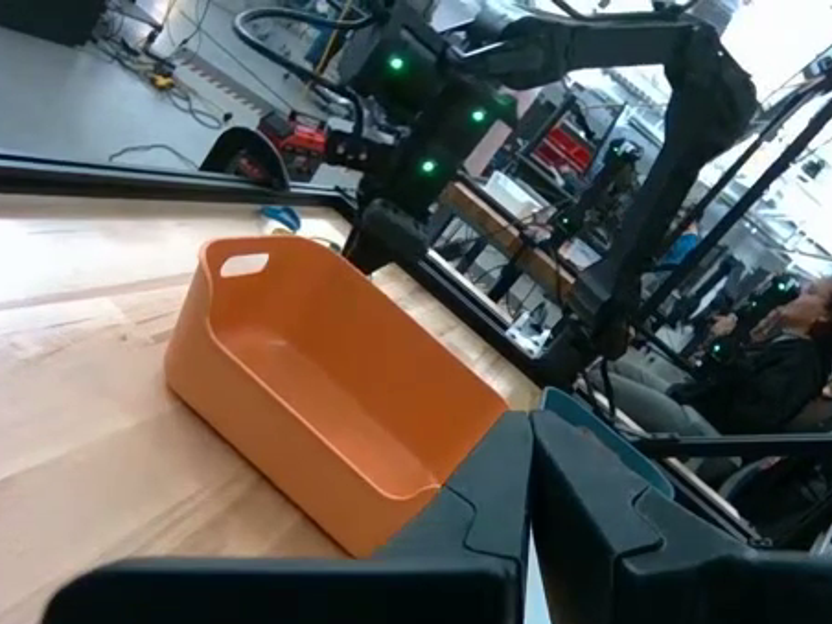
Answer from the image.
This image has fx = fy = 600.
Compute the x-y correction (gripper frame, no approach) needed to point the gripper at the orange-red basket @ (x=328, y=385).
Left: 12 cm and down: 13 cm.
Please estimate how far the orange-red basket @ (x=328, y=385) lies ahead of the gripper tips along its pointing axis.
Approximately 30 cm.
